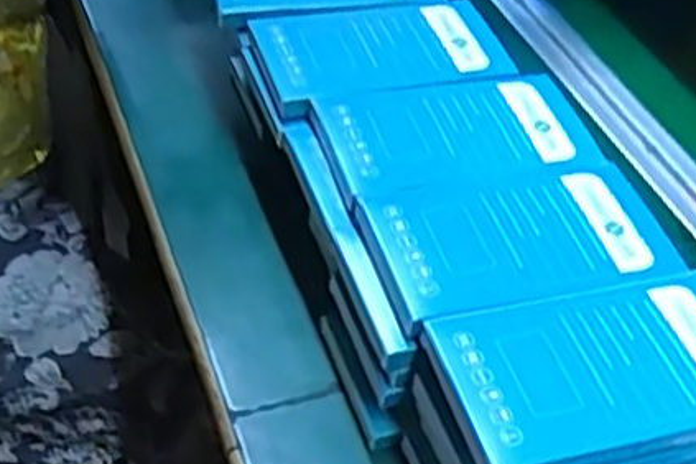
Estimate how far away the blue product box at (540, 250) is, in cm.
46.4
